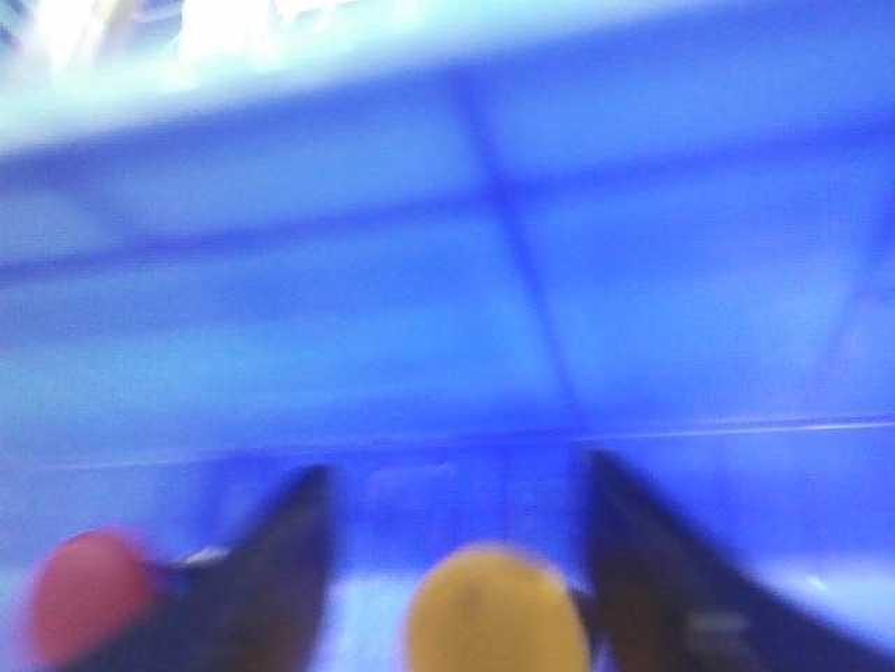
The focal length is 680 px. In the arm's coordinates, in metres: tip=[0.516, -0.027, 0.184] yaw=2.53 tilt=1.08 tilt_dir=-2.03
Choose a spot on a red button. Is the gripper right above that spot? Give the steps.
Red button: pixel (83, 597)
Where the gripper would land: (495, 561)
Gap right in the picture ≈ -0.094 m
Gap up in the picture ≈ 0.004 m
Picture right, in the arm's axes = (cos(yaw), sin(yaw)) = (cos(2.53), sin(2.53)) = (-0.819, 0.574)
Picture up, in the arm's axes = (-sin(yaw), cos(yaw)) = (-0.574, -0.819)
Move = gap right · picture right + gap up · picture up = -0.094 · (-0.819, 0.574) + 0.004 · (-0.574, -0.819) = (0.075, -0.057) m
Goal = tip + move = (0.516, -0.027) + (0.075, -0.057) = (0.591, -0.084) m
Distance to move = √(0.075² + (-0.057)²) = 0.094 m
Lined up (within 0.02 m)? 0.094 ≥ 0.02, so no
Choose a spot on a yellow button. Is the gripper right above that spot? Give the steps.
Yellow button: pixel (495, 616)
Where the gripper would land: (495, 561)
Gap right in the picture ≈ -0.001 m
Gap up in the picture ≈ -0.011 m
Picture right, in the arm's axes = (cos(yaw), sin(yaw)) = (cos(2.53), sin(2.53)) = (-0.819, 0.574)
Picture up, in the arm's axes = (-sin(yaw), cos(yaw)) = (-0.574, -0.819)
Move = gap right · picture right + gap up · picture up = -0.001 · (-0.819, 0.574) + (-0.011) · (-0.574, -0.819) = (0.007, 0.008) m
Goal = tip + move = (0.516, -0.027) + (0.007, 0.008) = (0.523, -0.019) m
Distance to move = √(0.007² + 0.008²) = 0.011 m
Lined up (within 0.02 m)? 0.011 < 0.02, so yes
